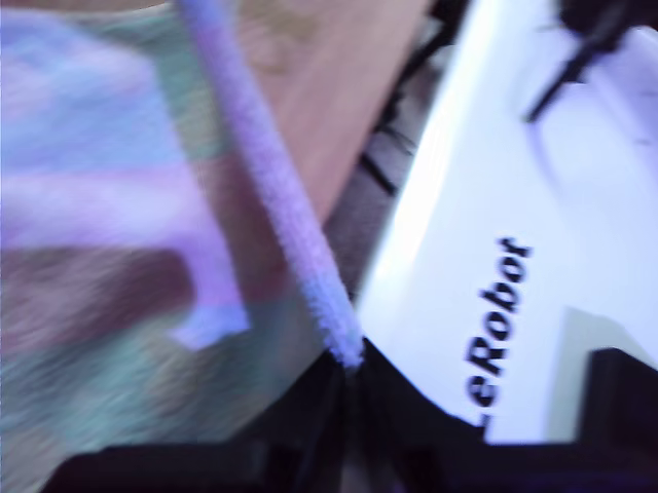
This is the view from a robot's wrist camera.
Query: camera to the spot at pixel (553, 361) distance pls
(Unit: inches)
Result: 9
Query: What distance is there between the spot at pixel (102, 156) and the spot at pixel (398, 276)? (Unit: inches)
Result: 6
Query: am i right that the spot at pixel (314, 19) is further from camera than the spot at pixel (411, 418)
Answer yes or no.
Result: Yes
